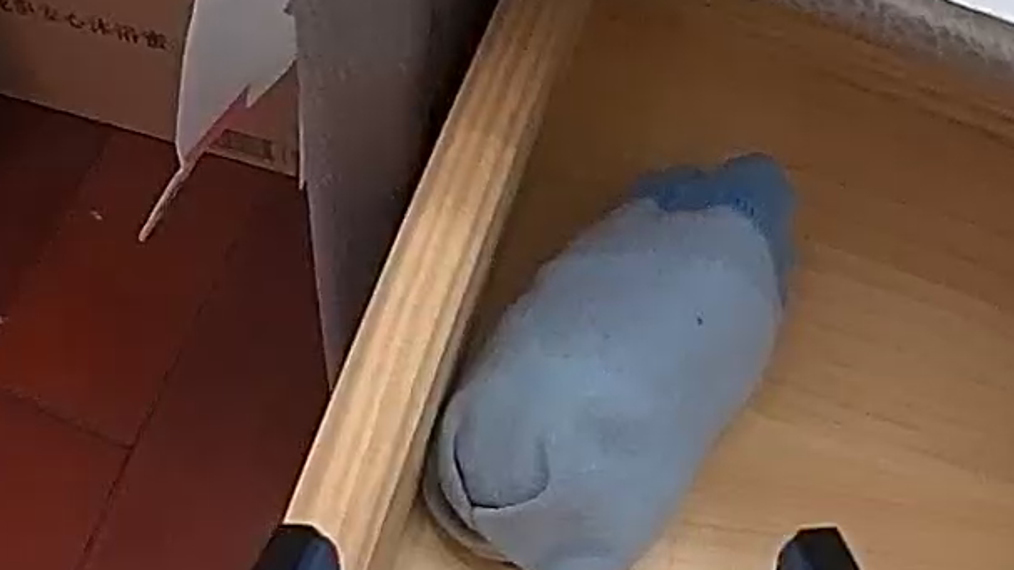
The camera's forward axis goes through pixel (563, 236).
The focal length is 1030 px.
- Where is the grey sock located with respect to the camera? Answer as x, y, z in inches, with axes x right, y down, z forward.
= (0.2, 1.1, 7.8)
